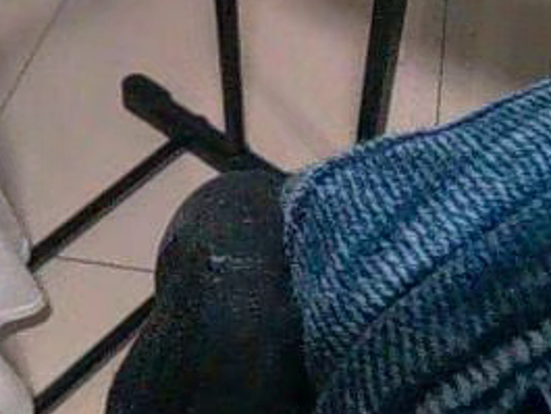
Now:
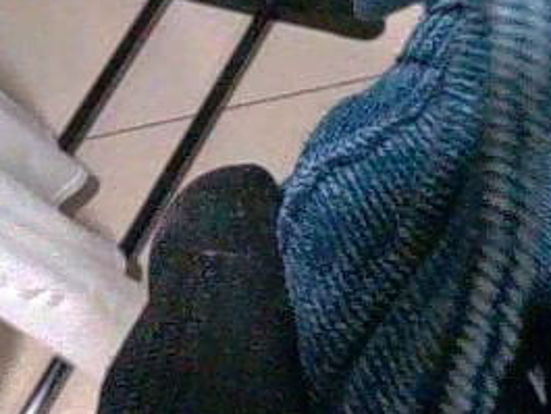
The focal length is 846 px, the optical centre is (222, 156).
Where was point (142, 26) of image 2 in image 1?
[149, 167]
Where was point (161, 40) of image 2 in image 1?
[161, 188]
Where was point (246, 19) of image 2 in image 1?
hidden
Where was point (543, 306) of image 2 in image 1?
on the gripper
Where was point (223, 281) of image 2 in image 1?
on the gripper
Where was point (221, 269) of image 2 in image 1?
on the gripper
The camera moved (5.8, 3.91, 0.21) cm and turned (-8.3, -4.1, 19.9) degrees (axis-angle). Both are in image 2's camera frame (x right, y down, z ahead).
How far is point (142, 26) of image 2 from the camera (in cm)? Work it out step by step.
Match in image 1: (149, 167)
Lens distortion: small
Corrected for the turn = (149, 167) rotated by (8.3, 4.1, -19.9) degrees = (195, 60)
Shift in x = 195 - 142 = 53 px
Pixels from centre = 195 - 222 = -27 px
Depth = (focal length * move right - pixels from centre * move ahead) / shift = (846 * 5.8 - (-27) * 0.21) / 53 = (4906.8 - (-5.67)) / 53 = 4912.47 / 53 = 92.7 cm
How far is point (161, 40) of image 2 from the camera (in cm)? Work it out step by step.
Match in image 1: (161, 188)
Lens distortion: small
Corrected for the turn = (161, 188) rotated by (8.3, 4.1, -19.9) degrees = (214, 76)
Shift in x = 214 - 161 = 53 px
Pixels from centre = 214 - 222 = -8 px
Depth = (focal length * move right - pixels from centre * move ahead) / shift = (846 * 5.8 - (-8) * 0.21) / 53 = (4906.8 - (-1.68)) / 53 = 4908.48 / 53 = 92.6 cm
